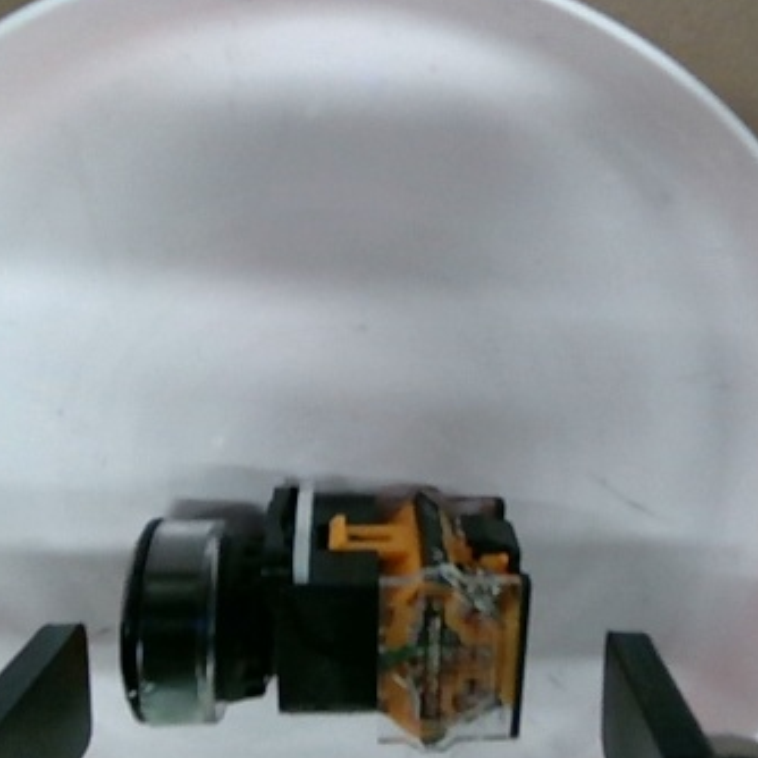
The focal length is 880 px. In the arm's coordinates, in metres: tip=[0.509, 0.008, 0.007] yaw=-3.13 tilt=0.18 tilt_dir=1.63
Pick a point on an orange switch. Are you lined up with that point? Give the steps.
Orange switch: pixel (364, 609)
Where the gripper would land: (353, 652)
Gap right in the image ≈ 0.002 m
Gap up in the image ≈ 0.020 m
Image right, in the arm's axes = (cos(yaw), sin(yaw)) = (cos(-3.13), sin(-3.13)) = (-1.000, -0.012)
Image up, in the arm's axes = (-sin(yaw), cos(yaw)) = (0.012, -1.000)
Move = gap right × image right + gap up × image up = 0.002 × (-1.000, -0.012) + 0.020 × (0.012, -1.000) = (-0.002, -0.020) m
Target = tip + move = (0.509, 0.008) + (-0.002, -0.020) = (0.507, -0.012) m
Distance to move = √((-0.002)² + (-0.020)²) = 0.02010 m
Lined up (within 0.02 m)? 0.02010 ≥ 0.02, so no
